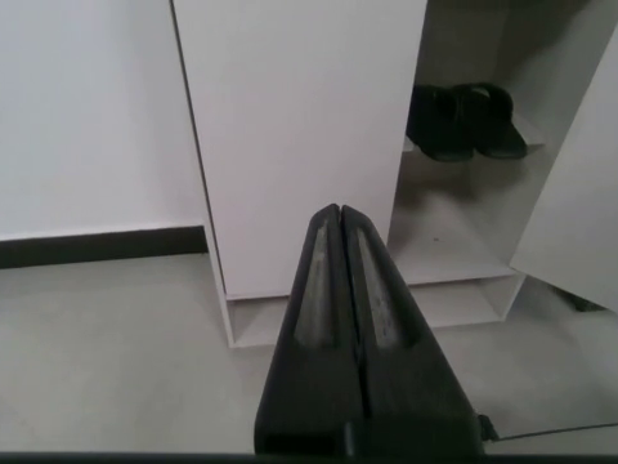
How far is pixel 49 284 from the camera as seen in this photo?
2.370ft

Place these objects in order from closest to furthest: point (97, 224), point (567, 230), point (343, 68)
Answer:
1. point (343, 68)
2. point (567, 230)
3. point (97, 224)

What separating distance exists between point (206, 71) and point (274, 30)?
69mm

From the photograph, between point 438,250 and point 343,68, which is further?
point 438,250

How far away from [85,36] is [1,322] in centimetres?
46.4

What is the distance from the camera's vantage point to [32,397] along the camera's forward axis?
0.574 meters

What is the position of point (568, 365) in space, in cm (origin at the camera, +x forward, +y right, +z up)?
(62.8, 39.2, -20.2)

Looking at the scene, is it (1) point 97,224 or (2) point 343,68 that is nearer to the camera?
(2) point 343,68

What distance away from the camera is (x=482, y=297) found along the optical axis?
710mm

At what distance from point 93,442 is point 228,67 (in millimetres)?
490

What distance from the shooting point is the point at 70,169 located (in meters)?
0.662

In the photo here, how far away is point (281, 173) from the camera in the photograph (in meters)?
0.444

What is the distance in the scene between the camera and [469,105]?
547 mm

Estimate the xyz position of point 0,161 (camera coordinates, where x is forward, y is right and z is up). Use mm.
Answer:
(637, -472, 108)

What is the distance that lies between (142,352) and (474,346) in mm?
509

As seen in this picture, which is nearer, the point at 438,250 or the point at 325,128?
the point at 325,128

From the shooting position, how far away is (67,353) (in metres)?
0.625

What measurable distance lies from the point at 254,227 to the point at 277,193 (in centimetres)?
5.4

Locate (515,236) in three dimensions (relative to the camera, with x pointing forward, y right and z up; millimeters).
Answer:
(586, 289, -6)

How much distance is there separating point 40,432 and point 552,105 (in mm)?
764

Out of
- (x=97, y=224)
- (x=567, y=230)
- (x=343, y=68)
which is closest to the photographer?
(x=343, y=68)

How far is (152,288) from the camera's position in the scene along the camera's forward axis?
0.726 metres

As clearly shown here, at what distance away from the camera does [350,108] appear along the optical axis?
1.333 feet
